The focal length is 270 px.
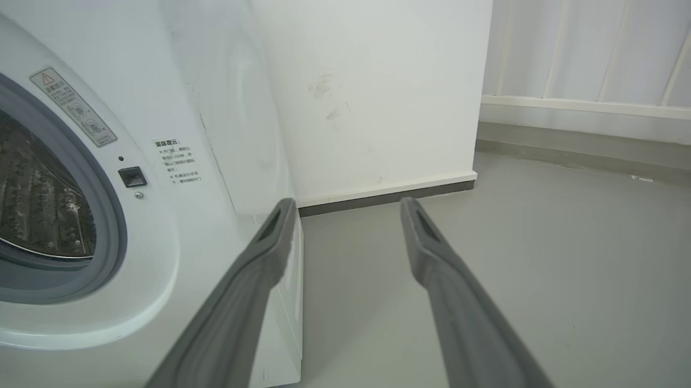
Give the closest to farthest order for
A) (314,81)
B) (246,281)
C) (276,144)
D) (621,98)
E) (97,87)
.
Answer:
(246,281) < (97,87) < (276,144) < (314,81) < (621,98)

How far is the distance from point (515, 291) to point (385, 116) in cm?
63.4

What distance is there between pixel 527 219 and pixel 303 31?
36.67 inches

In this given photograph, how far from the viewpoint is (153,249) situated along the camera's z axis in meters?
0.342

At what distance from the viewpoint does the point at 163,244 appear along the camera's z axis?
1.113 feet

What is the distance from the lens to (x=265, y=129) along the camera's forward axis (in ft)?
1.878

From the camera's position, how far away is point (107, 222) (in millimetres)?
313

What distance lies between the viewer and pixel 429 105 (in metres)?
0.905

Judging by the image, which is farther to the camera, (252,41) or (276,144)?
(276,144)

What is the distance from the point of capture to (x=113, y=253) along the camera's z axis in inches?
13.24

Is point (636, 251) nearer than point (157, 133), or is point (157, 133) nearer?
point (157, 133)

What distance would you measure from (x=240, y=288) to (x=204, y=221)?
27.3 cm

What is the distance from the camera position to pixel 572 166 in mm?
1136

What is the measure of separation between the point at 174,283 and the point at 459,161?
97.0cm

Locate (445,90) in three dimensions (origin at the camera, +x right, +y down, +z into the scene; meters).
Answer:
(0.336, -0.331, 0.886)

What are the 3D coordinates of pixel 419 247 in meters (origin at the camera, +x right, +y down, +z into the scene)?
(0.025, 0.020, 0.089)

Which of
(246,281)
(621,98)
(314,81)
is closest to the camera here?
(246,281)

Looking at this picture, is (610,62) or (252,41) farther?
(610,62)

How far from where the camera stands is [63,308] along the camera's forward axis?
375 mm

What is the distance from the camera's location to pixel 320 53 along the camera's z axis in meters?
0.797

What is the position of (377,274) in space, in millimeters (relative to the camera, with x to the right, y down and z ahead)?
(94, 243, 759)

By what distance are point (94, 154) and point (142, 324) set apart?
261 mm

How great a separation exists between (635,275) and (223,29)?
106.0 centimetres
